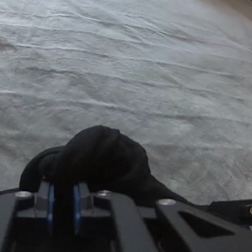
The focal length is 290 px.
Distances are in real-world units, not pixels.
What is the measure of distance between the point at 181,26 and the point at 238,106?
24.2 cm

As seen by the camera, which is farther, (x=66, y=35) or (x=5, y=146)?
(x=66, y=35)

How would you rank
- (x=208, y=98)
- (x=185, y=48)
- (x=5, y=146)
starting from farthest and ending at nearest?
(x=185, y=48)
(x=208, y=98)
(x=5, y=146)

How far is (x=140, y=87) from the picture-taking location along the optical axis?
1.241 ft

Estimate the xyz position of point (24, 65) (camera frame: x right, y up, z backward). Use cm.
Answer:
(-12.7, 7.7, -34.4)

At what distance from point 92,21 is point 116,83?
18.1cm

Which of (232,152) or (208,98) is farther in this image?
(208,98)

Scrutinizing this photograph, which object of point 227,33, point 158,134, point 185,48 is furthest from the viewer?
point 227,33

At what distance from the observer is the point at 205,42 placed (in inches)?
21.87

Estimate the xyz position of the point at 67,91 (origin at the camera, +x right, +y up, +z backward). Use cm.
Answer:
(-6.7, 4.0, -32.9)

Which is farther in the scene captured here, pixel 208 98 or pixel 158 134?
pixel 208 98

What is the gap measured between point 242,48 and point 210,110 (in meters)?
0.297

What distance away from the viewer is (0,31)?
0.388 m

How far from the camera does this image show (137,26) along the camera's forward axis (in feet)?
1.707

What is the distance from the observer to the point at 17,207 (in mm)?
92

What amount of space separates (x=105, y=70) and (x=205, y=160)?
177 millimetres

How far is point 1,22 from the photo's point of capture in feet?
1.343

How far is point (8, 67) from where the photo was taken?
13.12 inches

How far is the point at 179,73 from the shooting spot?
432 mm

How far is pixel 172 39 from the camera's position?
520mm

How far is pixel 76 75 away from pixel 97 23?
7.06 inches

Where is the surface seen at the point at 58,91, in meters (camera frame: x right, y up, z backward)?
(-0.077, 0.039, -0.325)

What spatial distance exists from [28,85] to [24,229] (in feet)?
0.840
